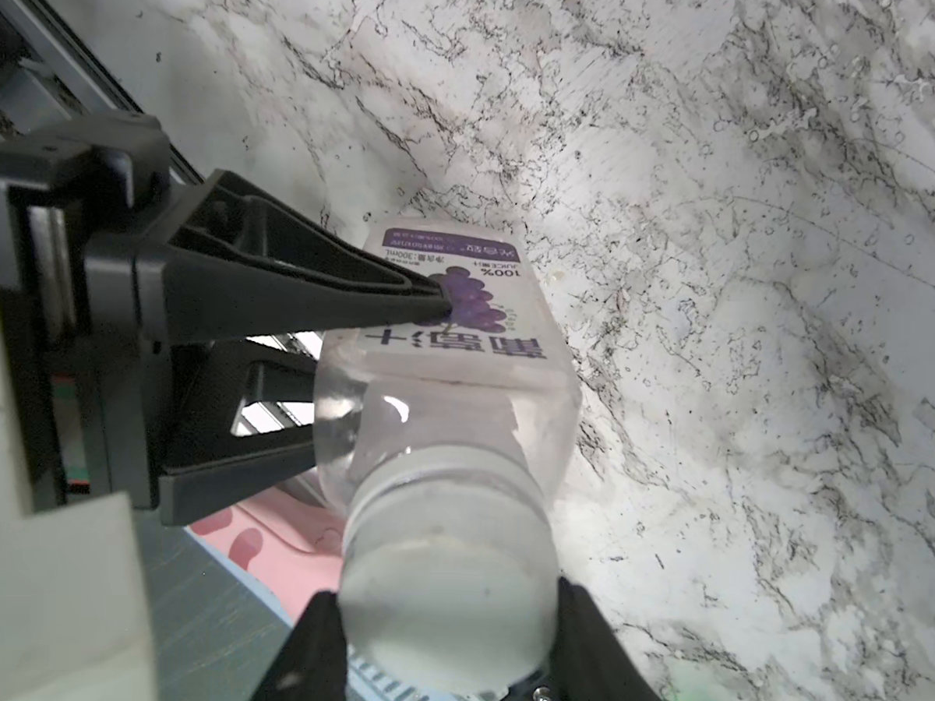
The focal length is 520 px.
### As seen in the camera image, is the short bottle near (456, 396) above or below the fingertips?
above

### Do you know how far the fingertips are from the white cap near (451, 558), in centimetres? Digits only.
1.9

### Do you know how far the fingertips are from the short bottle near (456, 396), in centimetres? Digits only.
5.0

